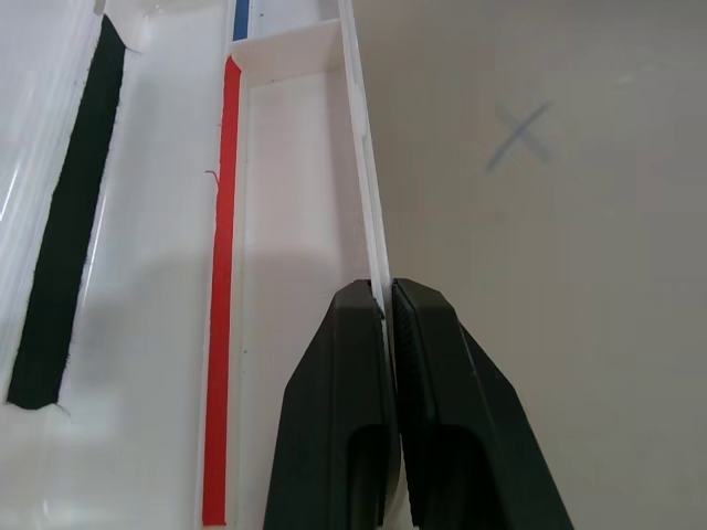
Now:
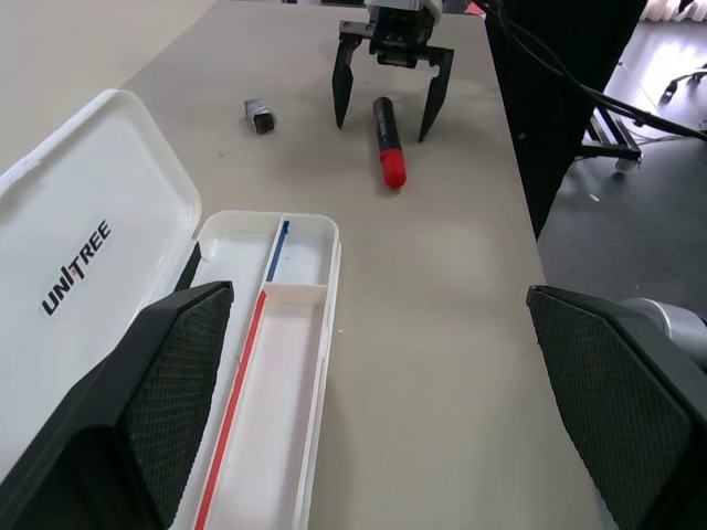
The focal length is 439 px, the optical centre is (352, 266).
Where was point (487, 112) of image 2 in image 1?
out of view
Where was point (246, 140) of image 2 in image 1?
out of view
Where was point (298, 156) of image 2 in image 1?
out of view
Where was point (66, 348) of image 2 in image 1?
out of view
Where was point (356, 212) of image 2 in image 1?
out of view
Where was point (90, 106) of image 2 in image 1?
out of view
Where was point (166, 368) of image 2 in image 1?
on the gripper
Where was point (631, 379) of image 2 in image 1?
on the gripper
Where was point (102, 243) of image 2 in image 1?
out of view
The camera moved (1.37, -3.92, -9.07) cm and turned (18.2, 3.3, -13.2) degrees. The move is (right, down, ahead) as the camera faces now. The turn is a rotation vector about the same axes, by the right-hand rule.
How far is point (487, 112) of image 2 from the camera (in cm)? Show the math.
Same point in image 1: out of view, so can't triangulate
Depth by eye ≈ 42.4 cm
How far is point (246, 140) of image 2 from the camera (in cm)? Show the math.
Same point in image 1: out of view, so can't triangulate
Depth by eye ≈ 37.7 cm
